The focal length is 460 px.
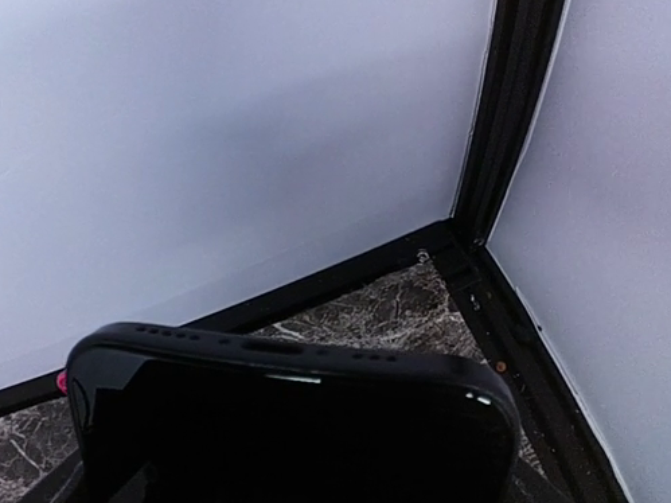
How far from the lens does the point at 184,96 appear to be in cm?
21.2

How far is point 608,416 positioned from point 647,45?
283mm

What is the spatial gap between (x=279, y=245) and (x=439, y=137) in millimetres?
145

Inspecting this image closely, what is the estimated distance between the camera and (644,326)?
261 mm

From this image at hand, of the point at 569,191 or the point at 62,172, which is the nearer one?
the point at 62,172

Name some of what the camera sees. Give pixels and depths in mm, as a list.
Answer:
- phone (289,443): 65 mm

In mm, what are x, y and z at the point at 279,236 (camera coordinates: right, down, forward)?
(-42, -11, 341)

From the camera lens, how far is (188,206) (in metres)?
0.276

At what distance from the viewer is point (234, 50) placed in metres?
0.203

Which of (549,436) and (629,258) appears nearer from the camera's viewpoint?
(629,258)

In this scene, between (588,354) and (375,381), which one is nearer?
(375,381)

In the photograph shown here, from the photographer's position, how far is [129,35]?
0.565 ft

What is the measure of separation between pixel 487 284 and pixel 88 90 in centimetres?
35.0

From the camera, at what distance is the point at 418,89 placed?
0.277 m

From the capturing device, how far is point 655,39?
0.583ft

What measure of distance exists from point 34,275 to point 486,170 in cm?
33.9

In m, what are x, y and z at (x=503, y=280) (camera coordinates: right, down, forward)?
(0.156, 0.028, 0.410)

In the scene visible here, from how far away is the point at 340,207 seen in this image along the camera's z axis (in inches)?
13.62
